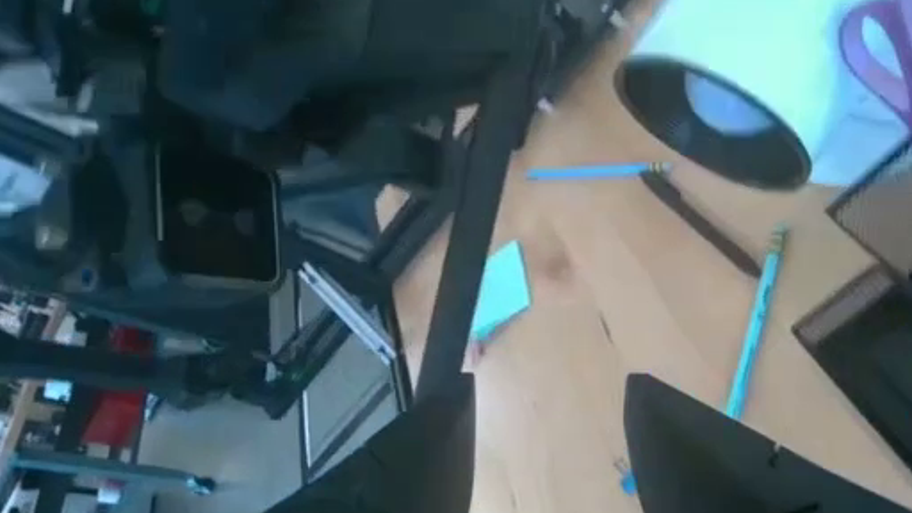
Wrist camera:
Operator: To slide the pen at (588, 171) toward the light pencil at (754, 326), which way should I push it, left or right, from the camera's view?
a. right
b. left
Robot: a
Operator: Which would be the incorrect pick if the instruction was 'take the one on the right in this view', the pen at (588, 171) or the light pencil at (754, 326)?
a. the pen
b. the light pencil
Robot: a
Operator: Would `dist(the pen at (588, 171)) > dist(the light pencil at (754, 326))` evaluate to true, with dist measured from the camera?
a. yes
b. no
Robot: a
